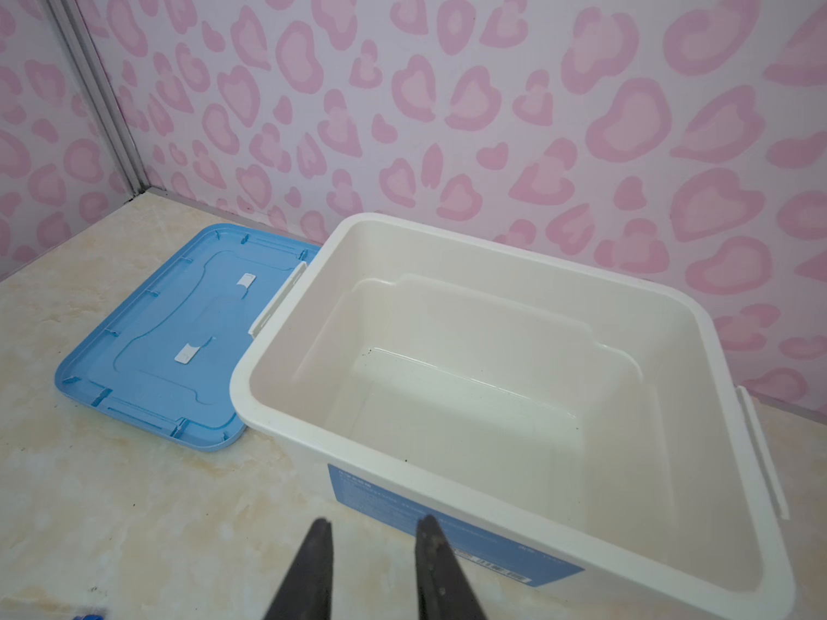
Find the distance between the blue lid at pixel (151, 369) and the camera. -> Roughly 44.8 cm.
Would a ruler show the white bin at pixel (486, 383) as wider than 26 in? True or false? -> false
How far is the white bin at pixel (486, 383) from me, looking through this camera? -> It's roughly 44.9 cm from the lens.
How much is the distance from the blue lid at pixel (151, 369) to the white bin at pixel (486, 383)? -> My estimate is 41.0 cm.
